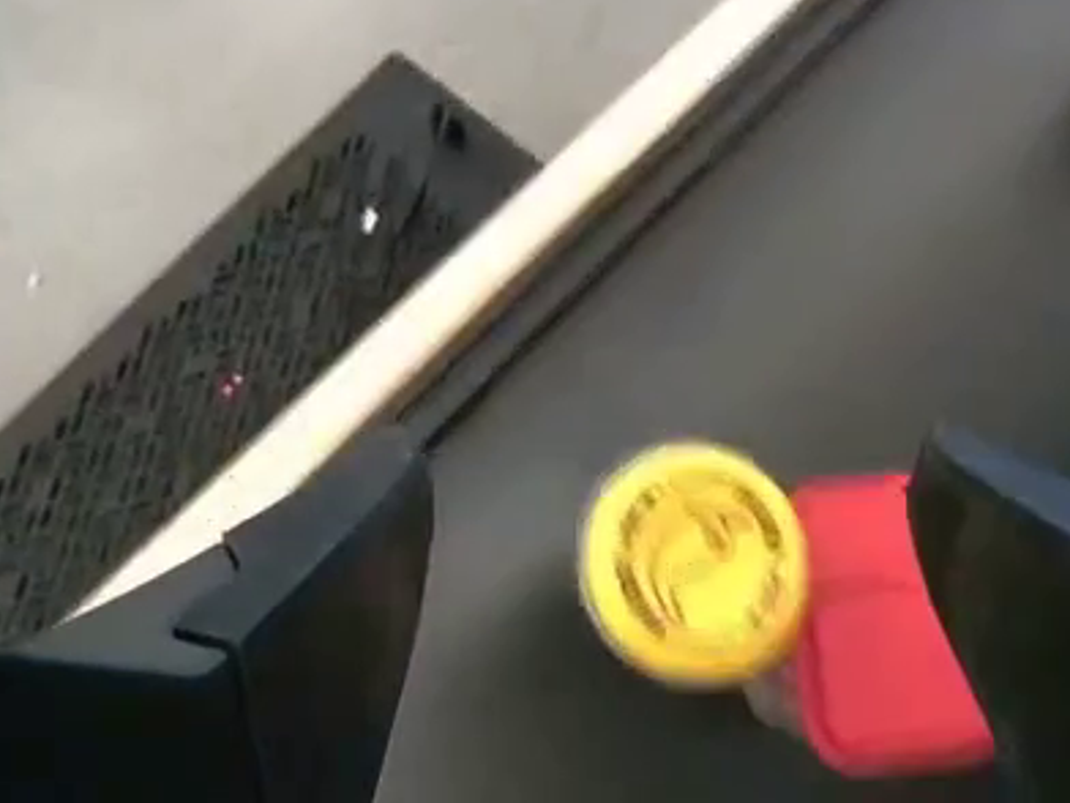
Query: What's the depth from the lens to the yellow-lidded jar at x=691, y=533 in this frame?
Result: Approximately 192 mm
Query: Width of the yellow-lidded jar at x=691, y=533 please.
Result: Approximately 49 mm
